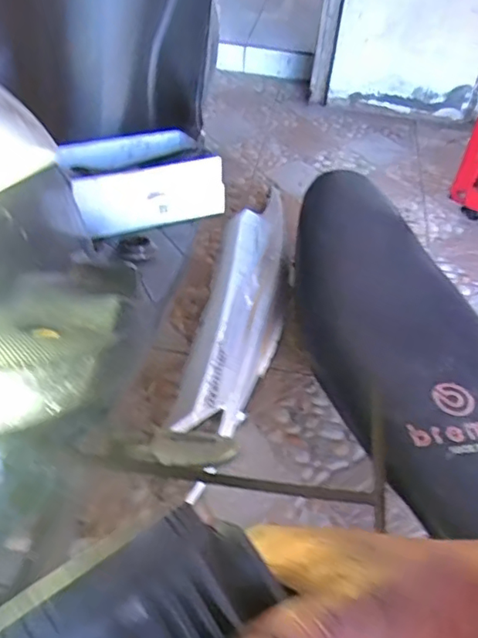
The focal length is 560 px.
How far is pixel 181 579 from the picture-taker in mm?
162

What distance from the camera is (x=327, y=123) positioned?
1.606 metres

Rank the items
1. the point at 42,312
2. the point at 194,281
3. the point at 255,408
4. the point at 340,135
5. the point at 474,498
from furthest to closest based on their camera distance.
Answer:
the point at 340,135
the point at 194,281
the point at 255,408
the point at 474,498
the point at 42,312

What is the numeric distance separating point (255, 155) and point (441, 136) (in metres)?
0.588

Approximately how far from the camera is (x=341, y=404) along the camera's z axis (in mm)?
727

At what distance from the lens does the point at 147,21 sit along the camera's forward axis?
0.795 metres

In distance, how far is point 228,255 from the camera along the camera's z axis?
3.120ft

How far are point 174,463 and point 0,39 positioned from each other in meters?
0.694

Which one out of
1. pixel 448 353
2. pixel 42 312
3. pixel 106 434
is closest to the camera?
pixel 42 312

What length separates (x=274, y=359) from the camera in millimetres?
945

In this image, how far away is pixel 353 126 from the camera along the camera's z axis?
5.229 ft

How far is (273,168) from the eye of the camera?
1391mm

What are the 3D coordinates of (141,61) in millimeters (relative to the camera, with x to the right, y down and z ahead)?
(-140, -370, 816)

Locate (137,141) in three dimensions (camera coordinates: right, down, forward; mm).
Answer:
(-150, -262, 836)

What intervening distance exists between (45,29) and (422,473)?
0.755 metres

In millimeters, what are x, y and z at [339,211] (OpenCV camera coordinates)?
(166, -178, 938)

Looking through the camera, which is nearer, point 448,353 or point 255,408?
point 448,353

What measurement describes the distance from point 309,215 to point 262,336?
22.7cm

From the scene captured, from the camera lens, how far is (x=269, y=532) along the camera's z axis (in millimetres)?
234

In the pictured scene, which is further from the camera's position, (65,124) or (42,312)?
(65,124)

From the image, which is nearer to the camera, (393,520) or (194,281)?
(393,520)

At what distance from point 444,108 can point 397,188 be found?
0.439m

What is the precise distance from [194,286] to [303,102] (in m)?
0.923
